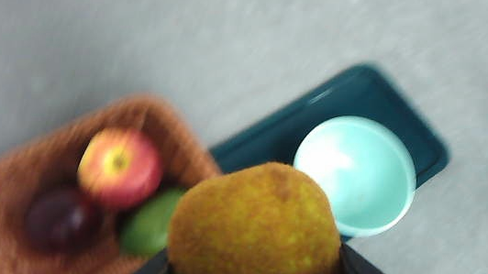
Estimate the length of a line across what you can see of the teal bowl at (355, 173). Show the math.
Physical size ≈ 12.2 cm
Opposite edges: (325, 121), (396, 223)
Size in the image = √((396 - 325)² + (223 - 121)²) = 124 px
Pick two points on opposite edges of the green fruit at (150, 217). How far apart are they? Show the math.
Physical size ≈ 5.7 cm
Opposite edges: (137, 255), (160, 193)
Size in the image = √((160 - 137)² + (255 - 193)²) = 66 px
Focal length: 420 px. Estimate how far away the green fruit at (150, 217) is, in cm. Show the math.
Depth = focal length · physical size / size in the image = 420 · 5.7 / 66 = 36.3 cm
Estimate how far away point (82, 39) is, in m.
0.485
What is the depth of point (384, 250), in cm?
45.2
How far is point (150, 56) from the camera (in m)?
0.491
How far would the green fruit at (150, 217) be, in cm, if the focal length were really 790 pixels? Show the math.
Depth = focal length · physical size / size in the image = 790 · 5.7 / 66 = 68.2 cm
